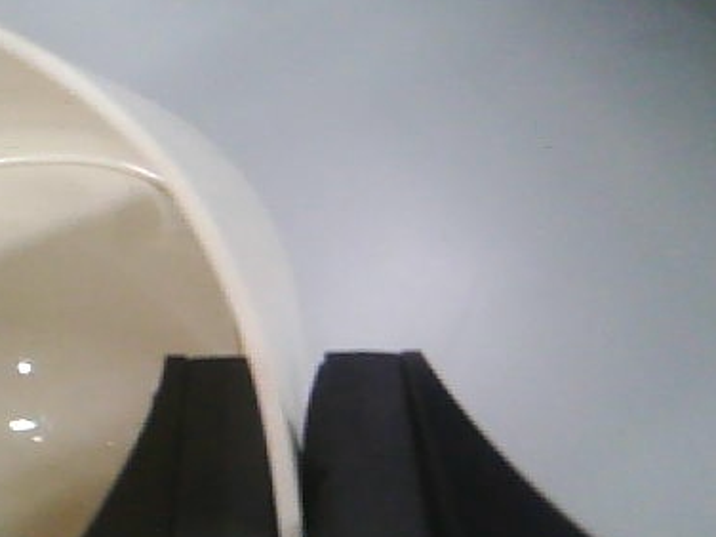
Need to know the nearer one: the point at [478, 402] or the point at [75, 240]. Answer in a sentence.
I'd say the point at [75, 240].

Of the two, the point at [237, 117] and the point at [339, 454], which one is farther back? Tell me briefly.
the point at [237, 117]

How far into the scene is the point at [231, 18], counting from the camera in centimetres? Answer in a sentence.
That's 150.3 centimeters.

Next, the distance between the point at [246, 328] and the point at [75, 240]. Measure in centimetres. Tell me briefly.
approx 10.7 centimeters

how far past the point at [246, 328] is the point at [153, 267], depth-wise
Measure in centimetres. Tell me briefly.
Roughly 9.4 centimeters farther from the camera.

